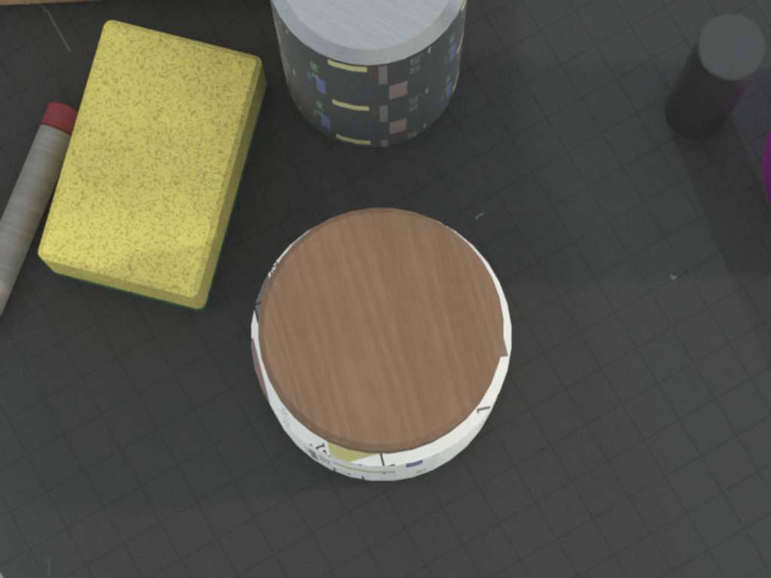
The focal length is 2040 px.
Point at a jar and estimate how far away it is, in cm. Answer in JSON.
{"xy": [381, 342], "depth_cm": 66.1}
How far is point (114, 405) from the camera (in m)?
0.753
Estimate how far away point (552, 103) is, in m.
0.771
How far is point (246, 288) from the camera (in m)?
0.760
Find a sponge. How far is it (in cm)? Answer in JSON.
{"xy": [154, 165], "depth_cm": 73.0}
